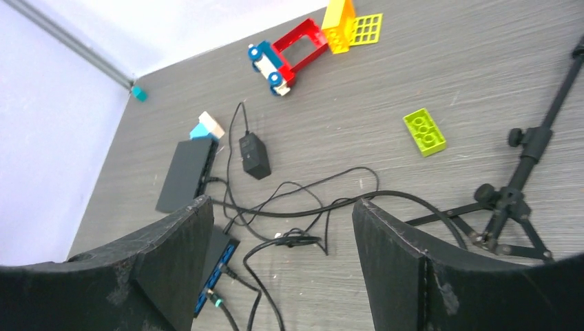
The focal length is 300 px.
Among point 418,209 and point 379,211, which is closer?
point 379,211

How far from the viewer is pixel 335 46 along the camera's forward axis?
1.859 ft

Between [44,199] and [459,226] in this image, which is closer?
[459,226]

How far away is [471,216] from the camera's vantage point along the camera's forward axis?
1.183 ft

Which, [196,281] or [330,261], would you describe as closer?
[196,281]

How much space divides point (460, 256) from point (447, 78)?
1.491 feet

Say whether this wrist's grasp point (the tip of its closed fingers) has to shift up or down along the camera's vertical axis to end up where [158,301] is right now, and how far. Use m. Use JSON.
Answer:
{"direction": "down", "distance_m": 0.021}

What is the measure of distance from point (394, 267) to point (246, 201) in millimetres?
451

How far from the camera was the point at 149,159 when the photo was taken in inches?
28.46

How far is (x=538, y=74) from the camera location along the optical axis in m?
0.393

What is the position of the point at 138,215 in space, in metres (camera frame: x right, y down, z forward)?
(-0.330, 0.102, 0.653)

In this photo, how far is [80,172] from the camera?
839 mm

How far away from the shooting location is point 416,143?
0.410 metres

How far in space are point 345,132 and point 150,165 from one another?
1.569ft

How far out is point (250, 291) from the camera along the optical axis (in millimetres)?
454

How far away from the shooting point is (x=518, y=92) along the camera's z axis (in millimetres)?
395

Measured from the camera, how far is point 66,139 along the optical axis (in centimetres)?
81.6

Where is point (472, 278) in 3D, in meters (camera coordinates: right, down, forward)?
(0.034, 0.020, 0.055)

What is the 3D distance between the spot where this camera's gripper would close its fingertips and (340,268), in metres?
0.292

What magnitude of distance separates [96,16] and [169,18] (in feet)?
0.663

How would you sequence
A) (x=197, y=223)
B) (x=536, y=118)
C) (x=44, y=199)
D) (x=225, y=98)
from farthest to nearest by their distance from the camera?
(x=44, y=199) > (x=225, y=98) > (x=536, y=118) > (x=197, y=223)

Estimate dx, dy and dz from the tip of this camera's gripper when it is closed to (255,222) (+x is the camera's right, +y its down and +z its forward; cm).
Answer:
(-5.2, 7.1, 35.4)

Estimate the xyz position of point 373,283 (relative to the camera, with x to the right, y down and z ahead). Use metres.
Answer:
(0.033, 0.044, 0.116)

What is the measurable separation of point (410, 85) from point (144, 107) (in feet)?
2.323

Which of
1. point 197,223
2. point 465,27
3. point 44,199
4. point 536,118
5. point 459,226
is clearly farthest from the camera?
point 44,199

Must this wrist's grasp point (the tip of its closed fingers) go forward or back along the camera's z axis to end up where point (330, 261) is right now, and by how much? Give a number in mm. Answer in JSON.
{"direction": "forward", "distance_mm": 268}

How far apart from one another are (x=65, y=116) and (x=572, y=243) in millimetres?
1073
